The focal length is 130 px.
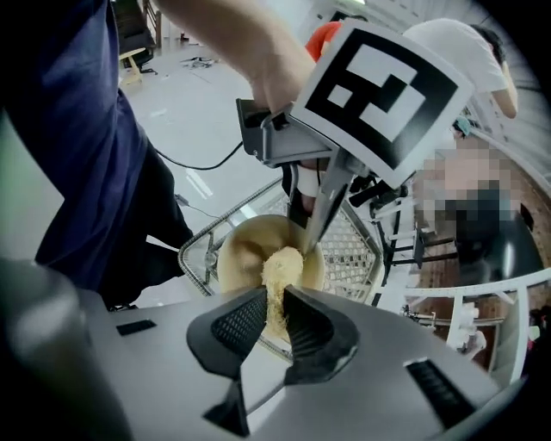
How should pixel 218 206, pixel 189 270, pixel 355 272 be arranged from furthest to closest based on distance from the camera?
pixel 218 206 > pixel 355 272 > pixel 189 270

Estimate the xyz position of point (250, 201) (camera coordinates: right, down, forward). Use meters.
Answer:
(-0.075, -0.048, 0.350)

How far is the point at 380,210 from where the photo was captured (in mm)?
1486

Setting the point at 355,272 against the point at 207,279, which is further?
the point at 355,272

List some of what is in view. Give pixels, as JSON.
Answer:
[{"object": "yellow sponge", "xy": [278, 280]}, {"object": "bowl", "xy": [237, 255]}]

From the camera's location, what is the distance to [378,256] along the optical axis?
511mm

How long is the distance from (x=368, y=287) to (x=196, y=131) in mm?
1886

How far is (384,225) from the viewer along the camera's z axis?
1.604 meters

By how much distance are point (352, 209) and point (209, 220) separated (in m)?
0.995

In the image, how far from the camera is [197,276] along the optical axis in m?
0.267

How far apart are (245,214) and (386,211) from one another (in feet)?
5.968

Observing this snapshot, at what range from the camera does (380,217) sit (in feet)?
5.127

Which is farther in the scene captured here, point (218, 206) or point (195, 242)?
point (218, 206)

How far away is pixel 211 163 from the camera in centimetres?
109.1

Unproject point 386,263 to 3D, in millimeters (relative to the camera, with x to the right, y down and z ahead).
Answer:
(1326, 535, 1276)

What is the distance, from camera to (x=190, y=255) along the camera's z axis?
271mm

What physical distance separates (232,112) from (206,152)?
71.4 cm

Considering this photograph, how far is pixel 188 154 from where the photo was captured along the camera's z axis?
1.039 m
